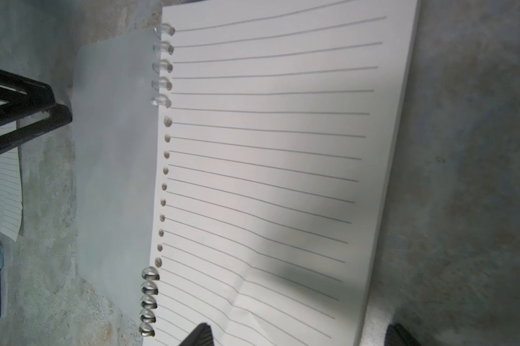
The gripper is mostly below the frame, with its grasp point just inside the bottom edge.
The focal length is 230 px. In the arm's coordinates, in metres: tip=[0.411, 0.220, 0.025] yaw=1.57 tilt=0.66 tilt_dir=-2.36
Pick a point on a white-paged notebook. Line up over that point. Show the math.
White-paged notebook: at (283, 94)
Where the gripper would land: (317, 315)
Error right in the picture ≈ -0.017 m
Error up in the picture ≈ 0.102 m
Picture right, in the arm's axes = (cos(yaw), sin(yaw)) = (cos(1.57), sin(1.57)) = (0.001, 1.000)
Picture up, in the arm's axes = (-sin(yaw), cos(yaw)) = (-1.000, 0.001)
Move = error right × picture right + error up × picture up = -0.017 × (0.001, 1.000) + 0.102 × (-1.000, 0.001) = (-0.102, -0.017) m
Goal = tip + move = (0.411, 0.220) + (-0.102, -0.017) = (0.309, 0.203) m
Length of the move = √((-0.102)² + (-0.017)²) = 0.103 m
Lined up before moving (within 0.02 m)? 0.103 ≥ 0.02, so no
